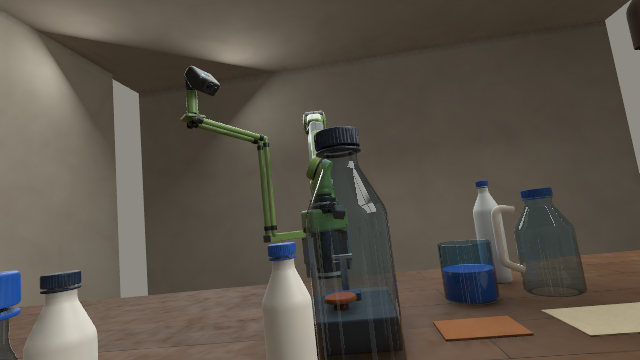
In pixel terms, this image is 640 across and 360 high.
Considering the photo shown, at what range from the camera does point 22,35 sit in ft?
8.111

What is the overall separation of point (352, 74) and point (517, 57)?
66.52 inches

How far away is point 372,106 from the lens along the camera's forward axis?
3.572 meters

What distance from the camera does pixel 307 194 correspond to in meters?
3.551

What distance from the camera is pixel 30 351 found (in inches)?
10.20

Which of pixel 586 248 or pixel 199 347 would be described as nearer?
pixel 199 347

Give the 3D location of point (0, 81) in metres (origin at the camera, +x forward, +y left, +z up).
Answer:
(2.272, 2.157, 0.665)

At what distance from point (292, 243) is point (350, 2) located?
9.127ft

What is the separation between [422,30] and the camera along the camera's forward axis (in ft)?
10.521

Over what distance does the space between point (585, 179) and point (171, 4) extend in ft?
12.975

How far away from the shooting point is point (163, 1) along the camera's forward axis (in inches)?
95.56

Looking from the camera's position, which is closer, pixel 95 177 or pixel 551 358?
pixel 551 358

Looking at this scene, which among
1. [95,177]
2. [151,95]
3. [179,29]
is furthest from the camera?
[151,95]

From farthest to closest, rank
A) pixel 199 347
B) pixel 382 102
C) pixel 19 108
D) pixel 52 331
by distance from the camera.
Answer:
pixel 382 102 → pixel 19 108 → pixel 199 347 → pixel 52 331

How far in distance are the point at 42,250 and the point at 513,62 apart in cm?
445.7

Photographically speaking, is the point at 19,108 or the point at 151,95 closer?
the point at 19,108

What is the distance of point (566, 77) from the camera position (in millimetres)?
3379

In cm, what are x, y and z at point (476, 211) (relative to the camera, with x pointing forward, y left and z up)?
(87.1, -40.5, -8.2)

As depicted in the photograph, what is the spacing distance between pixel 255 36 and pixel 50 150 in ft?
6.152

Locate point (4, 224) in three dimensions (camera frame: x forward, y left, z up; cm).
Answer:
(218.6, 204.9, -28.9)

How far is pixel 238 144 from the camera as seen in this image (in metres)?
3.697

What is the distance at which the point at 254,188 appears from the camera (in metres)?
3.624

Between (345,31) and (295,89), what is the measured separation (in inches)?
34.33
